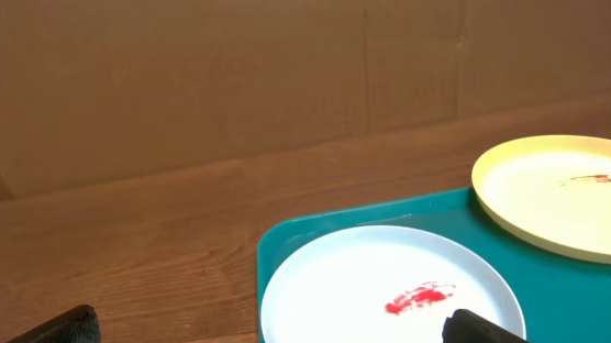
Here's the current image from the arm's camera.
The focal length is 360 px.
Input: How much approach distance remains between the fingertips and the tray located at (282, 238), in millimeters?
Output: Approx. 256 millimeters
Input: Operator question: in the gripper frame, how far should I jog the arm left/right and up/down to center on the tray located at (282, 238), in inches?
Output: Right: 0.4 inches, down: 5.3 inches
